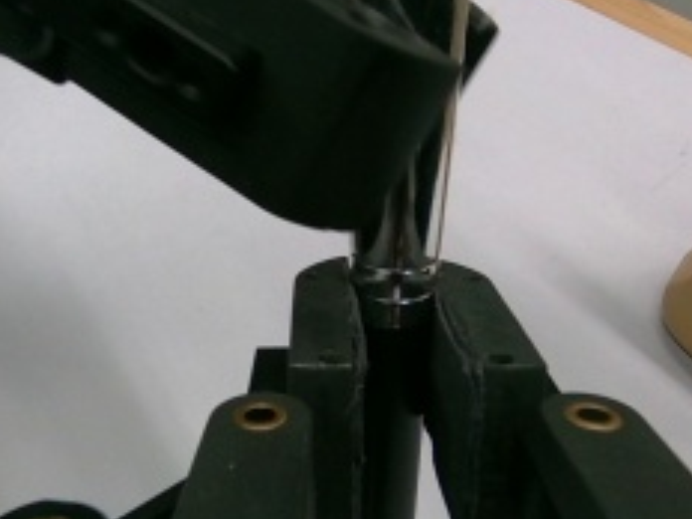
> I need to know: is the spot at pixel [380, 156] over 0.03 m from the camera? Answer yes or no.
Yes
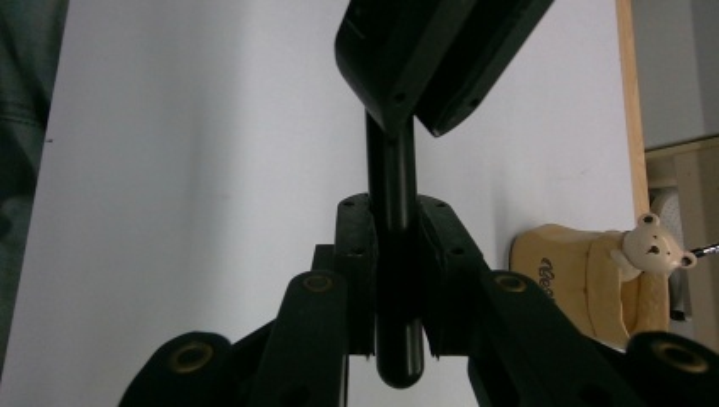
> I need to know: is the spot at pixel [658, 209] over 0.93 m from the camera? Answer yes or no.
Yes
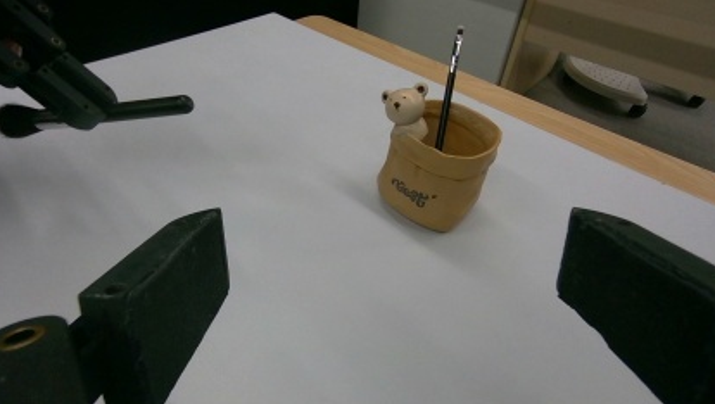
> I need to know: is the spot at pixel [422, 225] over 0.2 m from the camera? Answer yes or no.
Yes
